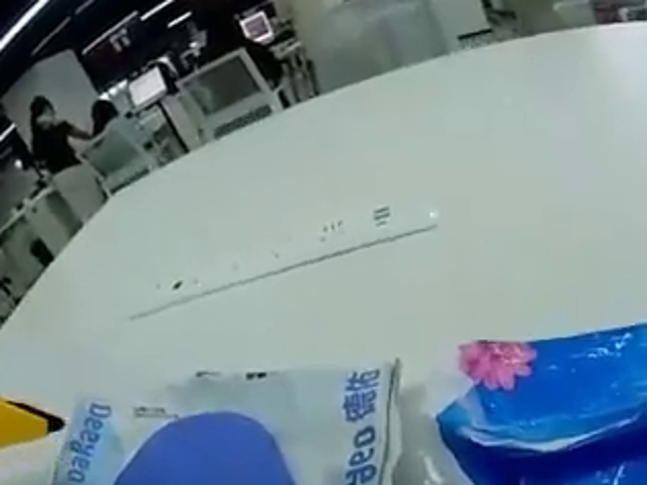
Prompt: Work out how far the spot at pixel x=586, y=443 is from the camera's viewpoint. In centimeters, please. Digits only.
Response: 11.0

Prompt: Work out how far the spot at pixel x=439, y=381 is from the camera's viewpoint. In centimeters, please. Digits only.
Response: 18.9

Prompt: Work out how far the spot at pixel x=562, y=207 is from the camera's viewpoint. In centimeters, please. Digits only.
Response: 25.5

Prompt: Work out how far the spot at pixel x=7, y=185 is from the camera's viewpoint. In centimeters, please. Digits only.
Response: 433.7

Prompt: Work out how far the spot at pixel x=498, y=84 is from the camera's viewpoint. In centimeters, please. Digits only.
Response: 51.4

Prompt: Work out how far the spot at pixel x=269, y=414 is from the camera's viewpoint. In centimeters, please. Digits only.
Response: 19.6

